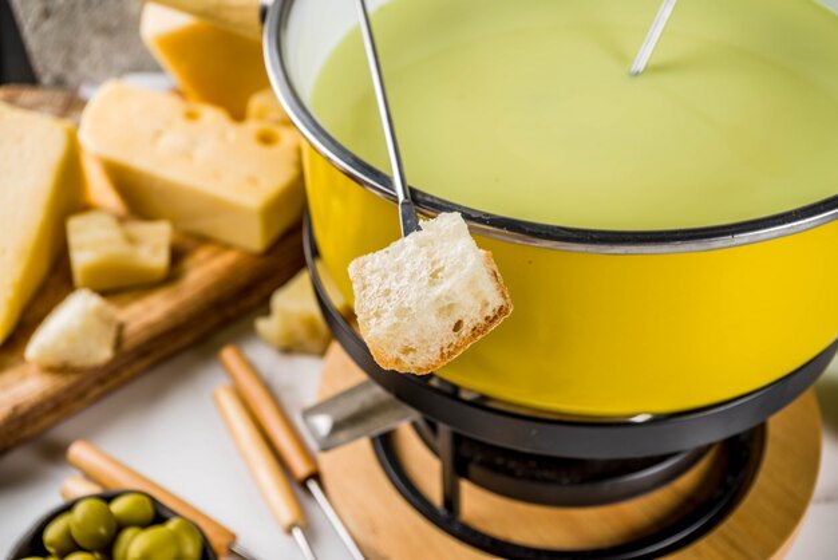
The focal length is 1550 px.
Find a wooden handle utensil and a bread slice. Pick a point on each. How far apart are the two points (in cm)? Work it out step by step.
Wooden handle utensil: at (137, 481), depth ≈ 63.8 cm
Bread slice: at (427, 296), depth ≈ 42.7 cm
Offset across the image ≈ 14.2 cm
Depth offset = 63.8 - 42.7 = 21.1 cm
Straight-line distance = sqrt(offset across the image^2 + depth offset^2) = sqrt(14.2^2 + 21.1^2) = 25.4 cm
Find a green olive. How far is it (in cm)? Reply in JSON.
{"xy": [93, 524], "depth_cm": 56.2}
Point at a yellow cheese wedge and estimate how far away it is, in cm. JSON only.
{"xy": [197, 165], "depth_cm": 72.5}
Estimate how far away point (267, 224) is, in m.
0.72
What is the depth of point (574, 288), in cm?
46.7
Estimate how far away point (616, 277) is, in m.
0.46
